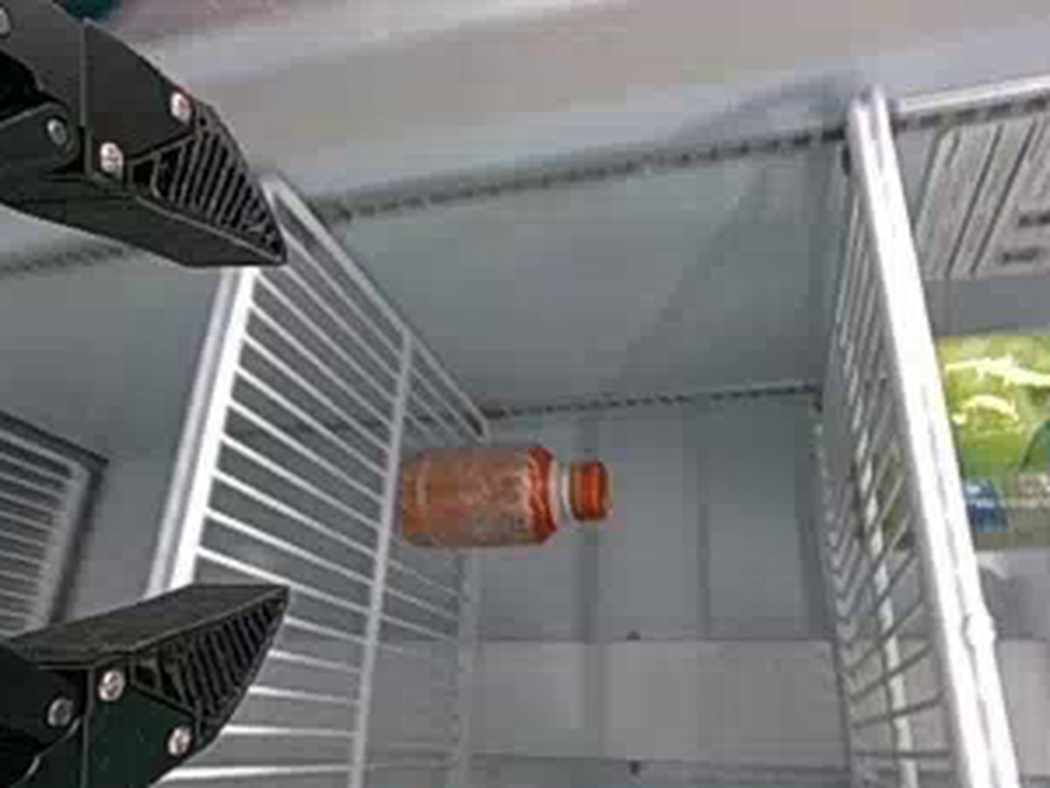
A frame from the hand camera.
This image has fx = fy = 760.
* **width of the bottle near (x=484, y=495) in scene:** 60 millimetres.
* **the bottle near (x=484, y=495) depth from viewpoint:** 460 millimetres.
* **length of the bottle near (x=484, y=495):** 128 millimetres.
